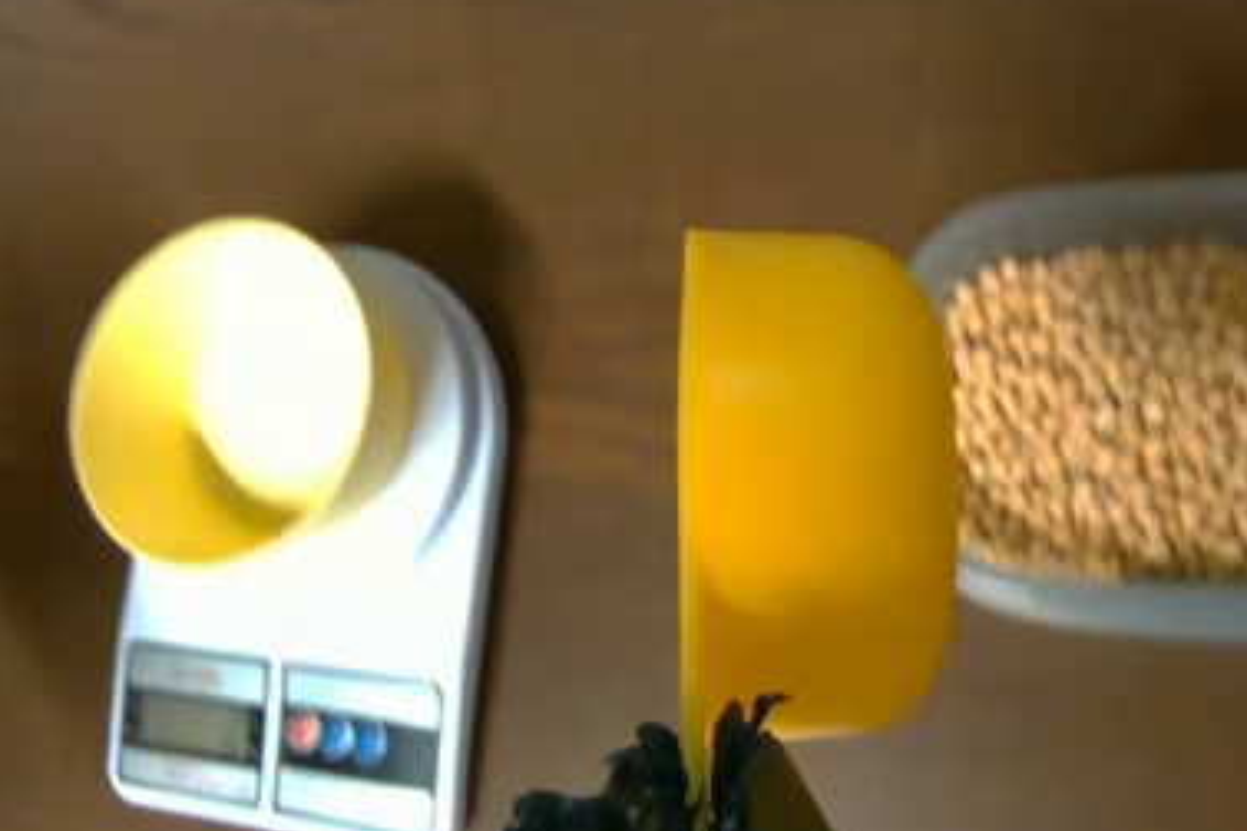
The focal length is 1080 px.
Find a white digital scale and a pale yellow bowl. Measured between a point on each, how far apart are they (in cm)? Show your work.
White digital scale: pixel (299, 653), depth ~ 39.9 cm
Pale yellow bowl: pixel (239, 379), depth ~ 39.7 cm
Difference in the image plane ~ 10.4 cm
Depth difference = 39.9 - 39.7 = 0.2 cm
Distance = sqrt(difference in the image plane**2 + depth difference**2) = sqrt(10.4**2 + 0.2**2) = 10.4 cm
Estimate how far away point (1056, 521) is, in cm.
30.2
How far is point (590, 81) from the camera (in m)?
0.44
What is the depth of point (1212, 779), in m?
0.32
